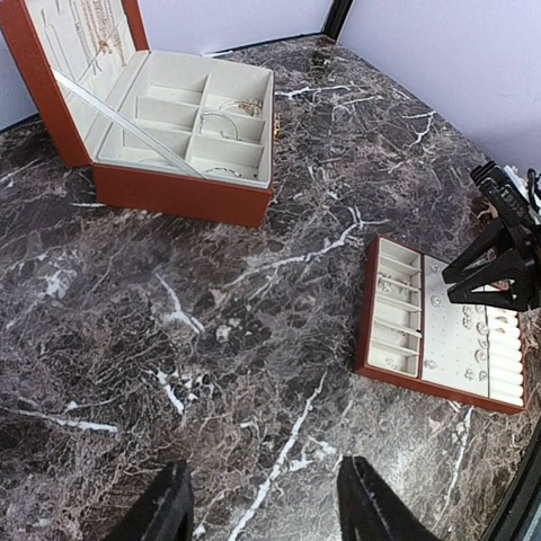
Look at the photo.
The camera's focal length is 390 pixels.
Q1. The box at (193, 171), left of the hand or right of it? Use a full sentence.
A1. The box at (193, 171) lies to the gripper's left.

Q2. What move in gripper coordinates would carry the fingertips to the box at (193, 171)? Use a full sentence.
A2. It's 6.2 cm left, 3.2 cm up and 28.4 cm forward.

